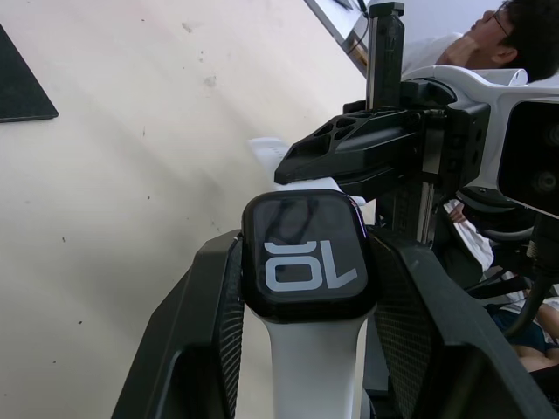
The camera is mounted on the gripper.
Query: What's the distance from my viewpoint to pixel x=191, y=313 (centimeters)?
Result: 6.3 cm
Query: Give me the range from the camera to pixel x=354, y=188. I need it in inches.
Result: 5.0 in
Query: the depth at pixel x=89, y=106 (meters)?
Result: 0.188 m
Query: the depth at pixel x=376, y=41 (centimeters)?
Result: 14.2 cm
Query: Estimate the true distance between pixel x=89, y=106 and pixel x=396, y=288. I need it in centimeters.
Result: 18.6 cm
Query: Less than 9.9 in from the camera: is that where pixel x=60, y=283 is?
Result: yes
